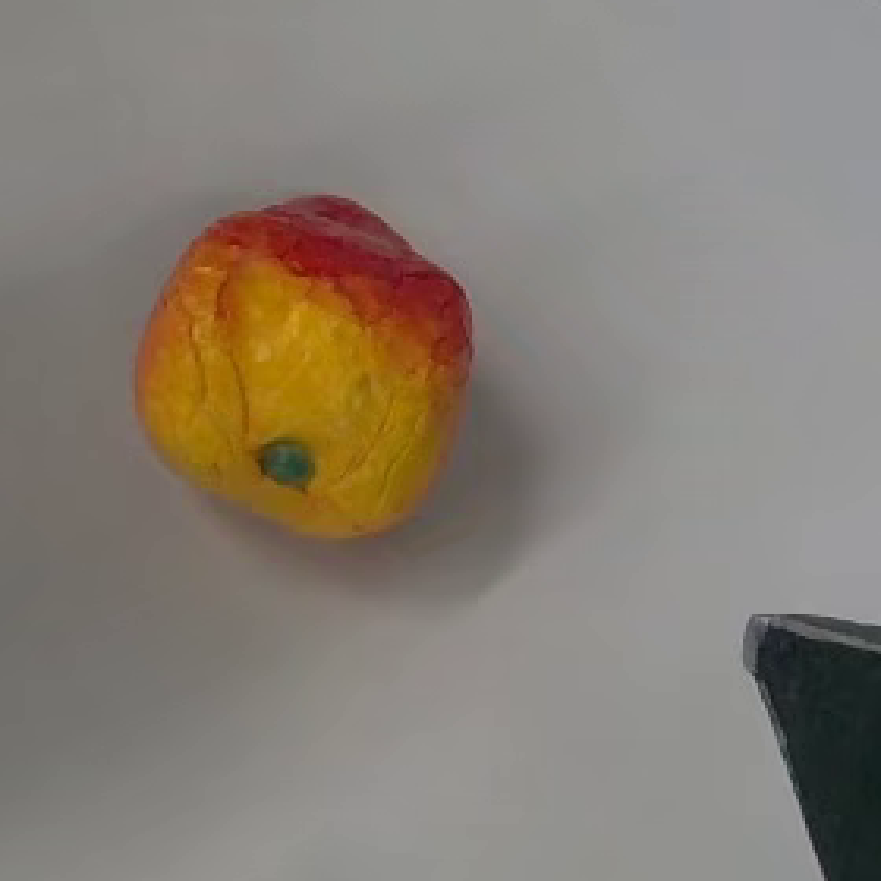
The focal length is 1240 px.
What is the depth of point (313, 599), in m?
0.205
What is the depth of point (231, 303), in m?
0.177
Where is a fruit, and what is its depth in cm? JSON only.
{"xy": [309, 347], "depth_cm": 17.5}
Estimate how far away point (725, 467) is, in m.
0.229
